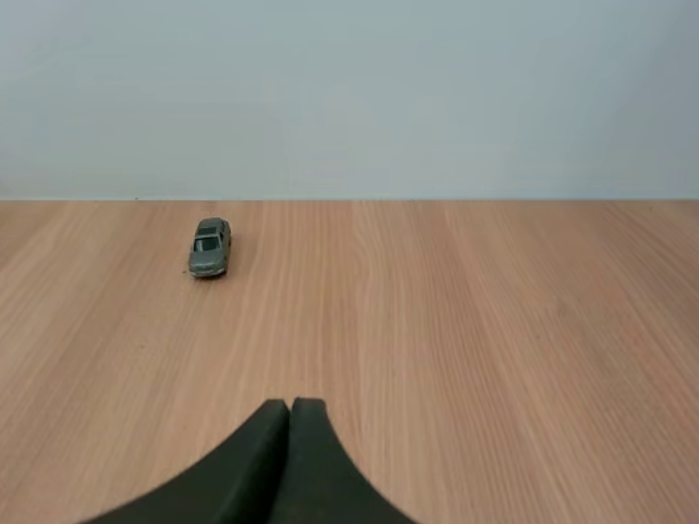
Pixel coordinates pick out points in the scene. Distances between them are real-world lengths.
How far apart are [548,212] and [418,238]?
13.3 centimetres

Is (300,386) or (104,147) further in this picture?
(104,147)

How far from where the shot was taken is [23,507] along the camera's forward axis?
22.7 cm

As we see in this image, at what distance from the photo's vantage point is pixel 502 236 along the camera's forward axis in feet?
1.423

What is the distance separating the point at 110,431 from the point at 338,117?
0.995 feet

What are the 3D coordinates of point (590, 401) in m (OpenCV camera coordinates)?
(0.135, 0.078, 0.283)

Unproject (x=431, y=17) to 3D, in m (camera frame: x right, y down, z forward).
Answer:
(0.064, -0.189, 0.403)

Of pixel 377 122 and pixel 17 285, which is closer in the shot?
pixel 17 285

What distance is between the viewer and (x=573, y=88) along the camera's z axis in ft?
1.429

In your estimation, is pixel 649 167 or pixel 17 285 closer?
pixel 17 285

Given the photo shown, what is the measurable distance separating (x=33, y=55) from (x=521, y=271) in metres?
0.420

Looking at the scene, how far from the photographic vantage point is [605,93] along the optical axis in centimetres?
43.8

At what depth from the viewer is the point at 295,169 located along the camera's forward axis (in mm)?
473

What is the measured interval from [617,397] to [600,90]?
0.276m

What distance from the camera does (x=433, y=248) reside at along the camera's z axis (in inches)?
16.48

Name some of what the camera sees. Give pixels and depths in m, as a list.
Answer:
- tiny grey toy car [208, 247]: 0.382 m

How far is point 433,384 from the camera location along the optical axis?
0.294 meters

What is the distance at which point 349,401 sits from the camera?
0.282 m
